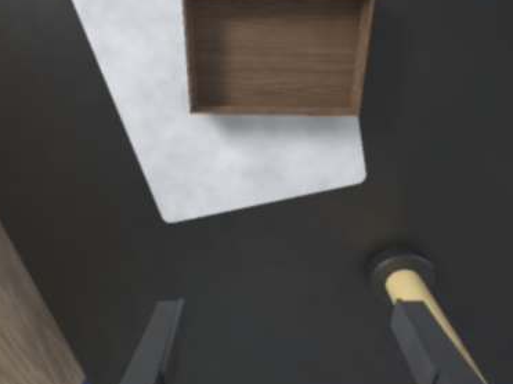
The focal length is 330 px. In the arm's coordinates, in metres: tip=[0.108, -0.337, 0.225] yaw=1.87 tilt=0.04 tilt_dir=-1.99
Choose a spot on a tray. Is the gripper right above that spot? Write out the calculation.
Tray: at (277, 51)
Going straight down, the gripper lands at: (274, 116)
Gap right in the image ≈ 0.002 m
Gap up in the image ≈ 0.070 m
Image right, in the arm's axes = (cos(yaw), sin(yaw)) = (cos(1.87), sin(1.87)) = (-0.295, 0.956)
Image up, in the arm's axes = (-sin(yaw), cos(yaw)) = (-0.956, -0.295)
Move = gap right · image right + gap up · image up = 0.002 · (-0.295, 0.956) + 0.070 · (-0.956, -0.295) = (-0.068, -0.019) m
New position = tip + move = (0.108, -0.337) + (-0.068, -0.019) = (0.040, -0.356) m
Length of the move = √((-0.068)² + (-0.019)²) = 0.071 m
Lined up (within 0.02 m)? 0.071 ≥ 0.02, so no
